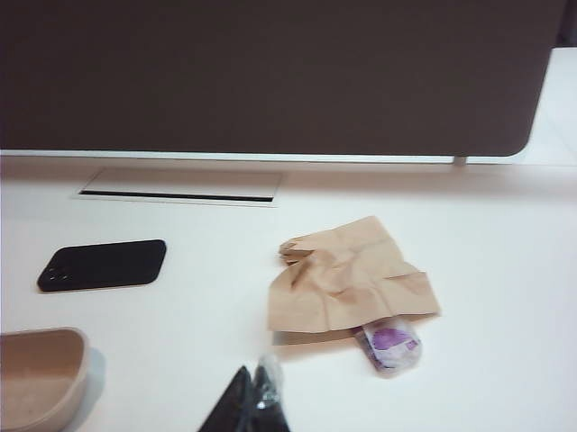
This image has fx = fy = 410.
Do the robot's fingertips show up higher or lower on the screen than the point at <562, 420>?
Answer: higher
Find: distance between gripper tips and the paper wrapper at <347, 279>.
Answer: 40.8 centimeters
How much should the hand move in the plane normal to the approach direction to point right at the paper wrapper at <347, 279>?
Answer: 6.7 centimeters to the right / 24.4 centimeters down
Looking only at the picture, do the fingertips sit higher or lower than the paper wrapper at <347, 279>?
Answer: lower
